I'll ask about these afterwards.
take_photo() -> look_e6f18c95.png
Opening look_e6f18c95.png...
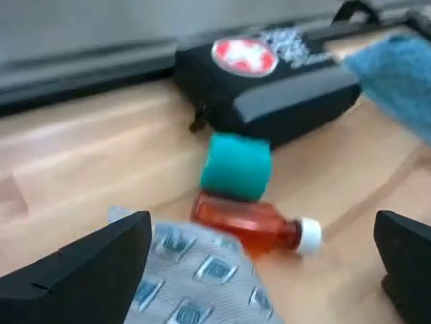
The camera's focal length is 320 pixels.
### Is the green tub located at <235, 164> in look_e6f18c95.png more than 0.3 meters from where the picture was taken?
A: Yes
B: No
B

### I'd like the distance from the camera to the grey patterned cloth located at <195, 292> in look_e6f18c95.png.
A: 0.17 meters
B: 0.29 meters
A

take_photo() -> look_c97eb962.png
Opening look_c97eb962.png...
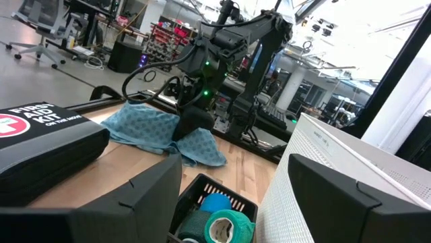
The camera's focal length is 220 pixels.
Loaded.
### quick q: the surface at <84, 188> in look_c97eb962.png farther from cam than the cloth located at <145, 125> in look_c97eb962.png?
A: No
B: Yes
A

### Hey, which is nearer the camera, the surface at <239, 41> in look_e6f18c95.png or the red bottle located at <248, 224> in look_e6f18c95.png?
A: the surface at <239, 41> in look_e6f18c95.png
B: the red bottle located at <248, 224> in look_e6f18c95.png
B

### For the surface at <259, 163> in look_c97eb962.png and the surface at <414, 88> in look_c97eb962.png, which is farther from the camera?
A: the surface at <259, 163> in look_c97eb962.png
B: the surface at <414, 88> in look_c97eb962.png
B

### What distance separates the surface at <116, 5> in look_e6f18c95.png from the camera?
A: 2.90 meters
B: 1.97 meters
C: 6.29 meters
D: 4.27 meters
B

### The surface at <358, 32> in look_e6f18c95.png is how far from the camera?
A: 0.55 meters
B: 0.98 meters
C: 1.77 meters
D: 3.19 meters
A

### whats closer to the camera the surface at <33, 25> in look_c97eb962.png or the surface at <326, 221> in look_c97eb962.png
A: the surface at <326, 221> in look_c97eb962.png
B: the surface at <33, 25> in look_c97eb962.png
A

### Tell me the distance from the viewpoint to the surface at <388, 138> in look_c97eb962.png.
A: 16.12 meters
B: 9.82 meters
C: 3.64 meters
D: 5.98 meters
C

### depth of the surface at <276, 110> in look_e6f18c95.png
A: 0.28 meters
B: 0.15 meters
A

